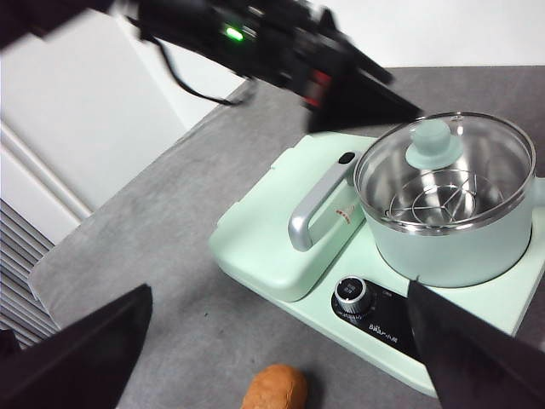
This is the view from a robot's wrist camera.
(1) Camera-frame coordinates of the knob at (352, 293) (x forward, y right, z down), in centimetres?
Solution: (38.6, 7.4, 9.1)
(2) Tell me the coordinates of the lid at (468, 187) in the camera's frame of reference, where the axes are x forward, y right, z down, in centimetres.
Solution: (39.4, 19.4, -1.6)
